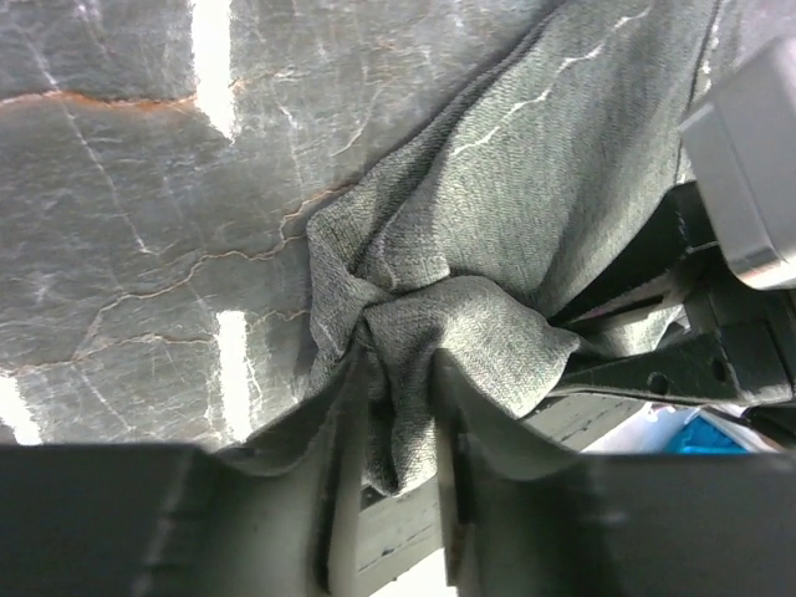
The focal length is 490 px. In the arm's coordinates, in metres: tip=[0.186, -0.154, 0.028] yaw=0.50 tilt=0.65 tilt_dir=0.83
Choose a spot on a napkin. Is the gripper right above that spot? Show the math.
Napkin: pixel (522, 212)
Spot straight below the gripper: (399, 360)
Offset right in the image ~ 0.072 m
Offset up in the image ~ 0.018 m
Image right, in the arm's axes = (cos(yaw), sin(yaw)) = (cos(0.50), sin(0.50)) = (0.878, 0.479)
Image up, in the arm's axes = (-sin(yaw), cos(yaw)) = (-0.479, 0.878)
Move = offset right * image right + offset up * image up = 0.072 * (0.878, 0.479) + 0.018 * (-0.479, 0.878) = (0.055, 0.050) m
Target = tip + move = (0.186, -0.154) + (0.055, 0.050) = (0.241, -0.104) m
Distance to move = sqrt(0.055**2 + 0.050**2) = 0.074 m
Lined up (within 0.02 m)? 0.074 >= 0.02, so no
